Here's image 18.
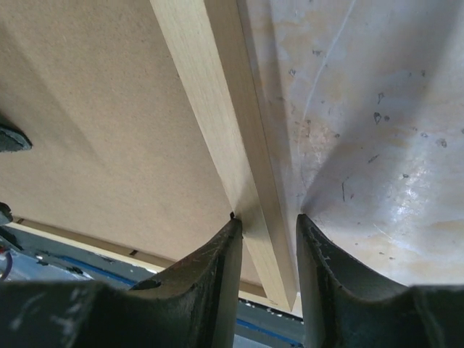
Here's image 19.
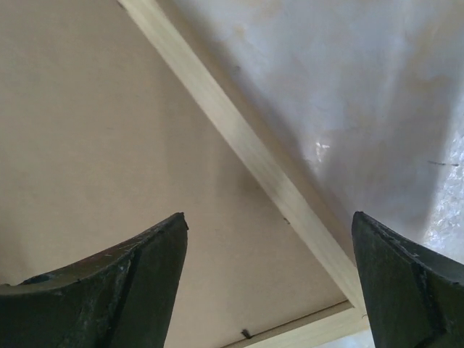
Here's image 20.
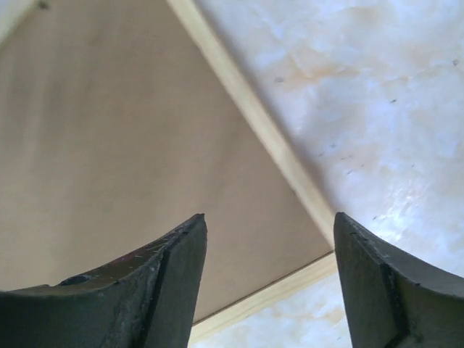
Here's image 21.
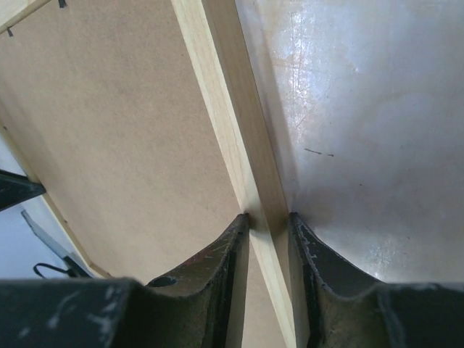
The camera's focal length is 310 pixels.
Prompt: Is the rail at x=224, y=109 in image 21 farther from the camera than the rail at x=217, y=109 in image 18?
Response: Yes

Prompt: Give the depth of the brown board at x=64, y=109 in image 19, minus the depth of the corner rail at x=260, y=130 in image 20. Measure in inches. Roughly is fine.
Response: -2

